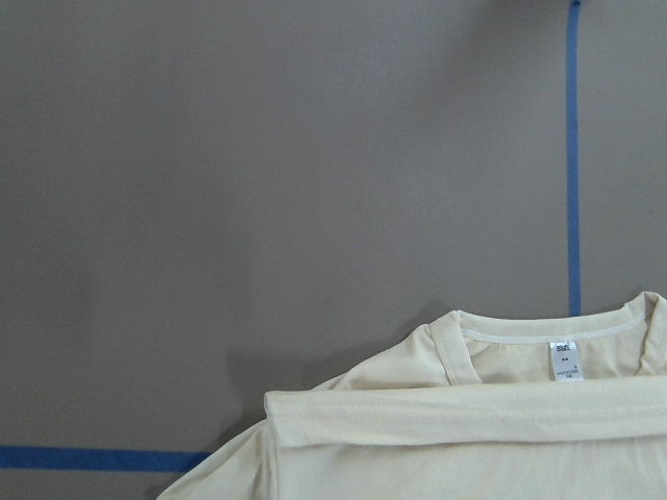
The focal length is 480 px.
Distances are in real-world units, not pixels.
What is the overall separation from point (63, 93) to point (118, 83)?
2.8 centimetres

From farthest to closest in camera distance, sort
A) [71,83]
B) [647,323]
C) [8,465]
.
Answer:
[647,323] > [71,83] > [8,465]

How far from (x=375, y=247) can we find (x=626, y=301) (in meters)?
0.193

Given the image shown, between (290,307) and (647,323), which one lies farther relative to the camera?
(647,323)

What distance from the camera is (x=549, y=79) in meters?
0.358

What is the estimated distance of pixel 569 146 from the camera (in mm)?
353

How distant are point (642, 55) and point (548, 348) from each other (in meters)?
0.262

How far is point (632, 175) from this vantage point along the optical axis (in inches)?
14.42

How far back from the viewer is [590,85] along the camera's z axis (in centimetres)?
36.9

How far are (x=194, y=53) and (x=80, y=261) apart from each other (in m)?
0.133

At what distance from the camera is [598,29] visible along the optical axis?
382 millimetres

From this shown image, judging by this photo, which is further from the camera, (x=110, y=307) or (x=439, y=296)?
(x=439, y=296)

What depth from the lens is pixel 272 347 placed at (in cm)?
26.4

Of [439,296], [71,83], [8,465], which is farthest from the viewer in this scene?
[439,296]

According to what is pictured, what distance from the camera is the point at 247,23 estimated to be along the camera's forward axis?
11.52 inches

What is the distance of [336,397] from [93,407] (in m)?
0.121

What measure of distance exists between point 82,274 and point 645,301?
0.364 metres

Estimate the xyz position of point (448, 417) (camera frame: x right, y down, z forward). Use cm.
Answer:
(6.6, 9.5, 27.9)

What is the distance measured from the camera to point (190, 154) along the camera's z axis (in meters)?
0.269

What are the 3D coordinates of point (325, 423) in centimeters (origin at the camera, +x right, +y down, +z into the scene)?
(-0.4, 9.2, 26.1)

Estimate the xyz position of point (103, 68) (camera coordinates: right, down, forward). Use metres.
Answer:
(-0.125, -0.100, 0.263)

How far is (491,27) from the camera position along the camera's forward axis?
349 mm

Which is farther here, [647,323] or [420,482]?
[647,323]
